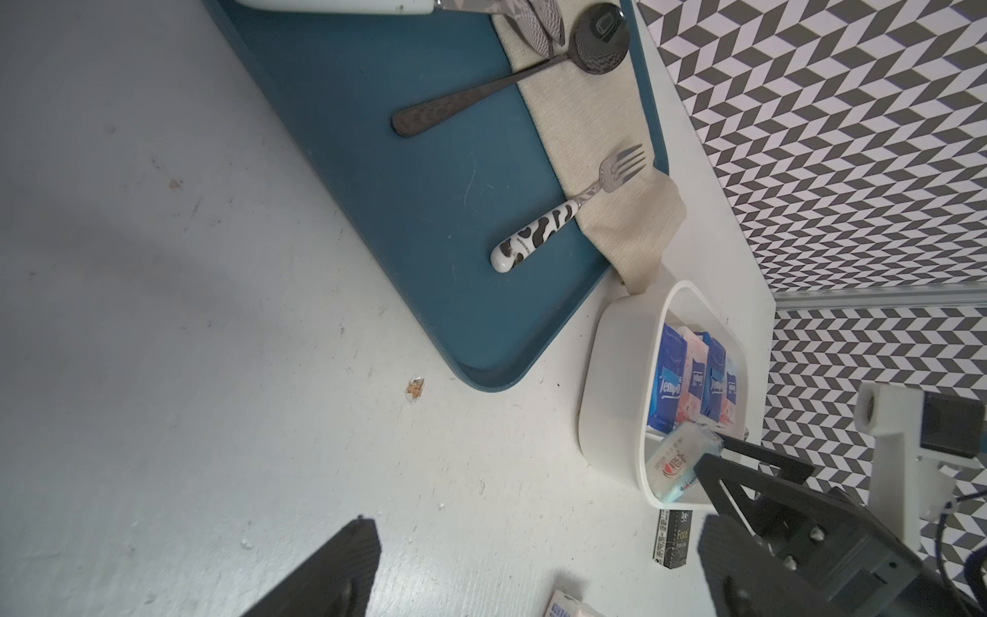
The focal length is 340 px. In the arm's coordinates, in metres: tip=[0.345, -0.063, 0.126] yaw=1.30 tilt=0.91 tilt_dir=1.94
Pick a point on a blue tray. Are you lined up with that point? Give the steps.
Blue tray: at (437, 194)
Going straight down, the gripper lands at: (359, 437)
Error right in the image ≈ 0.038 m
Error up in the image ≈ 0.122 m
Image right, in the arm's axes = (cos(yaw), sin(yaw)) = (cos(1.30), sin(1.30)) = (0.267, 0.964)
Image up, in the arm's axes = (-sin(yaw), cos(yaw)) = (-0.964, 0.267)
Move = error right × image right + error up × image up = 0.038 × (0.267, 0.964) + 0.122 × (-0.964, 0.267) = (-0.107, 0.069) m
Goal = tip + move = (0.345, -0.063) + (-0.107, 0.069) = (0.238, 0.006) m
Distance to move = √((-0.107)² + 0.069²) = 0.127 m
Lined up (within 0.02 m)? 0.127 ≥ 0.02, so no
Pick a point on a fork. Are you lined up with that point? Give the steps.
Fork: at (622, 165)
Going straight down, the gripper lands at: (359, 437)
Error right in the image ≈ 0.203 m
Error up in the image ≈ 0.181 m
Image right, in the arm's axes = (cos(yaw), sin(yaw)) = (cos(1.30), sin(1.30)) = (0.267, 0.964)
Image up, in the arm's axes = (-sin(yaw), cos(yaw)) = (-0.964, 0.267)
Move = error right × image right + error up × image up = 0.203 × (0.267, 0.964) + 0.181 × (-0.964, 0.267) = (-0.120, 0.244) m
Goal = tip + move = (0.345, -0.063) + (-0.120, 0.244) = (0.225, 0.181) m
Distance to move = √((-0.120)² + 0.244²) = 0.272 m
Lined up (within 0.02 m)? 0.272 ≥ 0.02, so no
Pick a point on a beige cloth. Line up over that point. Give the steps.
Beige cloth: at (587, 114)
Going straight down, the gripper lands at: (359, 437)
Error right in the image ≈ 0.160 m
Error up in the image ≈ 0.207 m
Image right, in the arm's axes = (cos(yaw), sin(yaw)) = (cos(1.30), sin(1.30)) = (0.267, 0.964)
Image up, in the arm's axes = (-sin(yaw), cos(yaw)) = (-0.964, 0.267)
Move = error right × image right + error up × image up = 0.160 × (0.267, 0.964) + 0.207 × (-0.964, 0.267) = (-0.157, 0.210) m
Goal = tip + move = (0.345, -0.063) + (-0.157, 0.210) = (0.188, 0.147) m
Distance to move = √((-0.157)² + 0.210²) = 0.262 m
Lined up to begin with (within 0.02 m)? 0.262 ≥ 0.02, so no
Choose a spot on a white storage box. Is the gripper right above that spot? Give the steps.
White storage box: at (618, 442)
Going straight down, the gripper lands at: (359, 437)
Error right in the image ≈ 0.161 m
Error up in the image ≈ -0.025 m
Image right, in the arm's axes = (cos(yaw), sin(yaw)) = (cos(1.30), sin(1.30)) = (0.267, 0.964)
Image up, in the arm's axes = (-sin(yaw), cos(yaw)) = (-0.964, 0.267)
Move = error right × image right + error up × image up = 0.161 × (0.267, 0.964) + (-0.025) × (-0.964, 0.267) = (0.067, 0.149) m
Goal = tip + move = (0.345, -0.063) + (0.067, 0.149) = (0.412, 0.086) m
Distance to move = √(0.067² + 0.149²) = 0.163 m
Lined up (within 0.02 m)? 0.163 ≥ 0.02, so no
